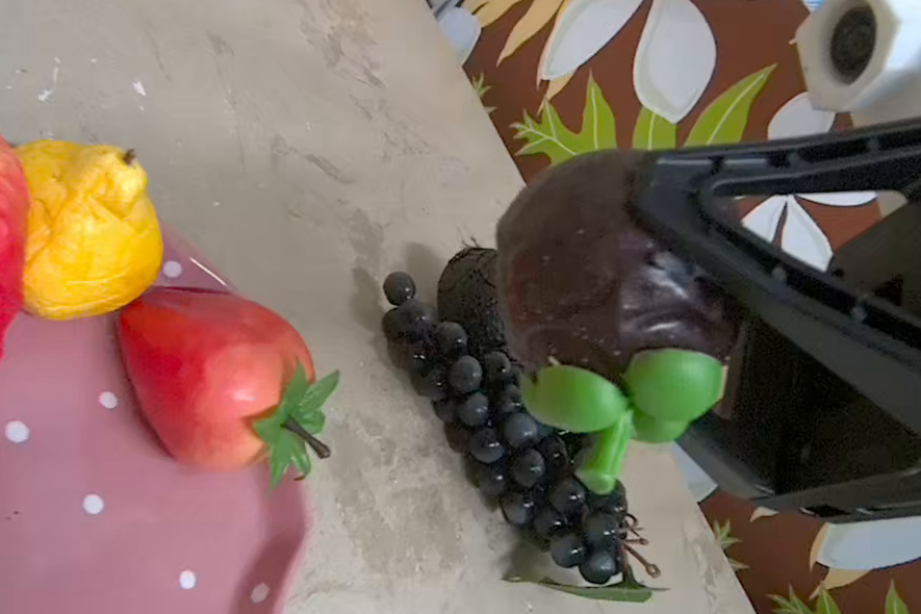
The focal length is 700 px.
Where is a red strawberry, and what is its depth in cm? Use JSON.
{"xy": [221, 366], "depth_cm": 22.7}
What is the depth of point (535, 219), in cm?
15.8
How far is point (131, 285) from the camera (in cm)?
24.2
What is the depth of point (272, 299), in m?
0.345
